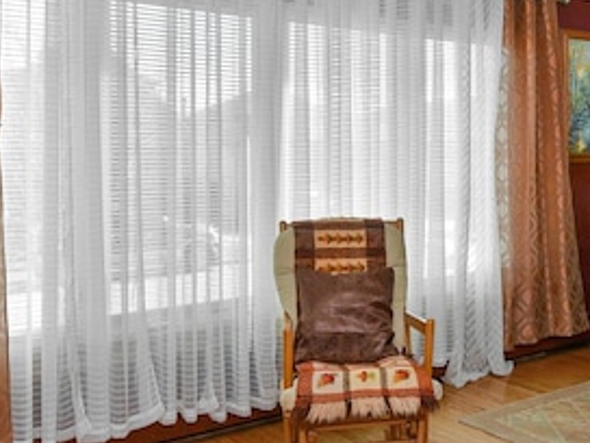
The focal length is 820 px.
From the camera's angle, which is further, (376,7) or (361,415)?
(376,7)

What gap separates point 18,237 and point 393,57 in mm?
2213

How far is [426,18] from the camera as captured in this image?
4854 millimetres

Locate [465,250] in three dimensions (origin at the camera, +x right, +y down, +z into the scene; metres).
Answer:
(1.06, 0.18, 4.98)

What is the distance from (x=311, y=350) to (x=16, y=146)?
5.06 feet

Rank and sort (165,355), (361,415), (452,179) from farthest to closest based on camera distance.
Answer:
(452,179), (165,355), (361,415)

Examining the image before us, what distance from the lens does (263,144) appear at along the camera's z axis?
14.1 ft

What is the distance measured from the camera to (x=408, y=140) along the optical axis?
4.79 meters

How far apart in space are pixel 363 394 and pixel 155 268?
125 centimetres

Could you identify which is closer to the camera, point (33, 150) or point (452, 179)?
point (33, 150)

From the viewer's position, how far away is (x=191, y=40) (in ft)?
13.5

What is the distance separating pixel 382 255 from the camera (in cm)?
416

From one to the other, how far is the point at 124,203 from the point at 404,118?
5.57 feet

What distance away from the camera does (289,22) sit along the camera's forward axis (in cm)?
438

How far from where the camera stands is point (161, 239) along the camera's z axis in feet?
13.4

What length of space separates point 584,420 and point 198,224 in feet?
7.36

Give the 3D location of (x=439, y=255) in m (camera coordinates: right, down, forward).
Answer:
(0.88, 0.21, 4.91)

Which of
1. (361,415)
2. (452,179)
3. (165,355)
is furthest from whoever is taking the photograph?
(452,179)

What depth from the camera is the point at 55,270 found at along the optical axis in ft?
12.6

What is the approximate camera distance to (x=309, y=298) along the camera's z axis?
396 cm

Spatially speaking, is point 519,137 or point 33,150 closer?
point 33,150

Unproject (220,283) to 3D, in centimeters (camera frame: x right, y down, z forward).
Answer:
(-35, 31, 423)

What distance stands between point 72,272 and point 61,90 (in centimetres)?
80
